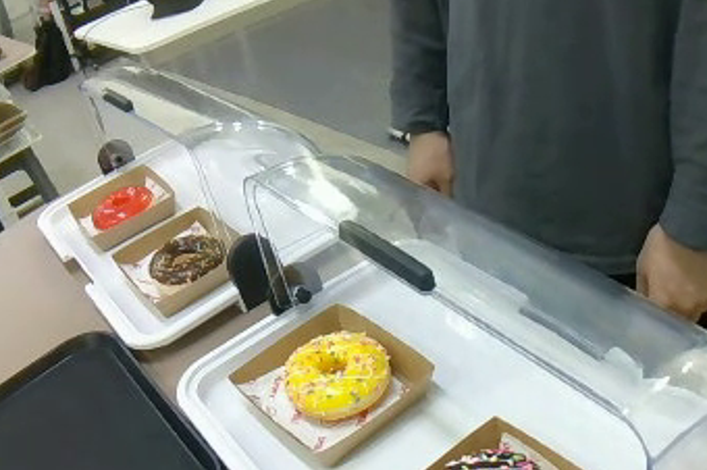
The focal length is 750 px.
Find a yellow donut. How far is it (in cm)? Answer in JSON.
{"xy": [335, 375], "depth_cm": 62.7}
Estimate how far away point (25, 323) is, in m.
0.84
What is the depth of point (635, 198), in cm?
68.5
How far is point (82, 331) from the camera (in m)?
0.80
